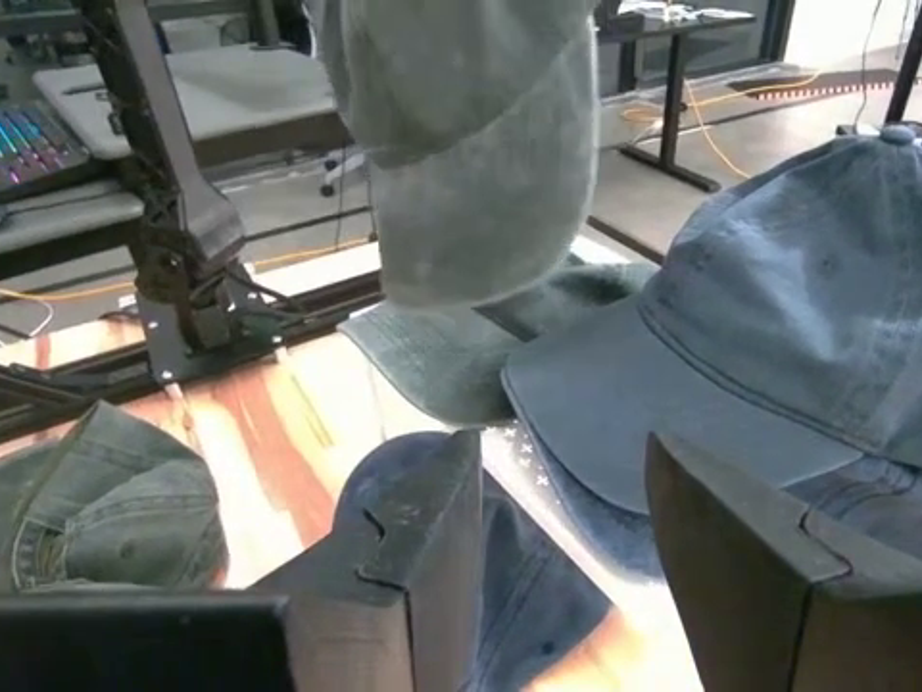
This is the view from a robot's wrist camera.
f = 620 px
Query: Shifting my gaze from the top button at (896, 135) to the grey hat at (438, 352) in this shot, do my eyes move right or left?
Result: Left
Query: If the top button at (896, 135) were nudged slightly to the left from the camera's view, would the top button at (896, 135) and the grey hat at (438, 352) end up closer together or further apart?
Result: Closer together
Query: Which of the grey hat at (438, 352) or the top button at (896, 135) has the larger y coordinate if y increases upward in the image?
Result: The top button
